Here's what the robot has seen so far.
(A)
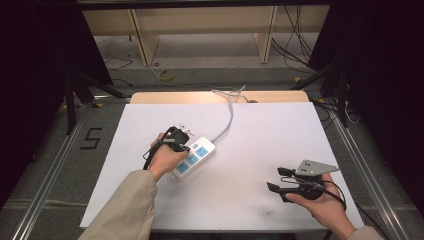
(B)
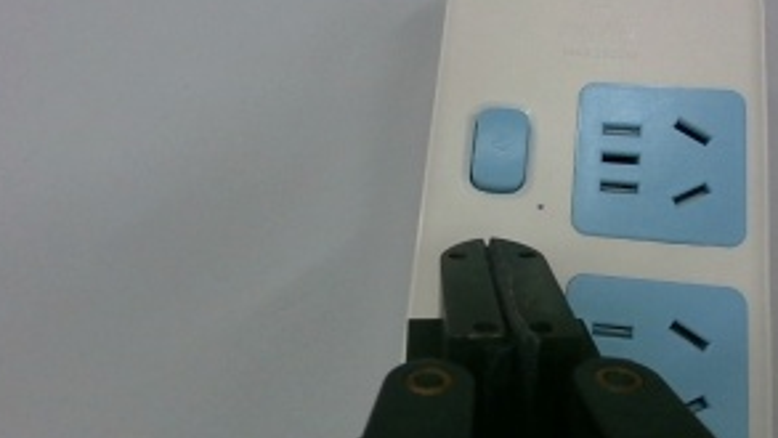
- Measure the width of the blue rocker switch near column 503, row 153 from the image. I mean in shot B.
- 1.1 cm
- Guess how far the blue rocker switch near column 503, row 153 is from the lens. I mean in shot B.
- 12.4 cm
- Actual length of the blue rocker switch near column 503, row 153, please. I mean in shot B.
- 1.9 cm
